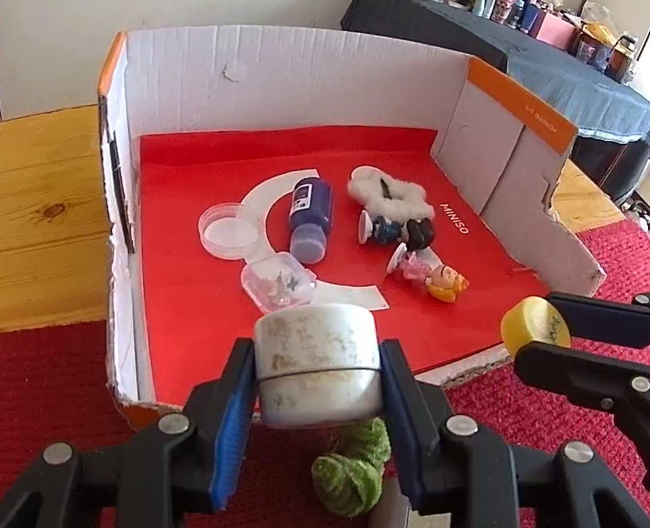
Given the white fluffy toy located at (392, 195) and the blue bottle located at (311, 219), return the one closer to the camera.
The blue bottle
I want to know how far the white round jar located at (315, 363) is from the camera. [centimetres]
Approx. 9.6 cm
Would you say the spot at (534, 362) or the cardboard box located at (277, 70) is farther from the camera?
The cardboard box located at (277, 70)
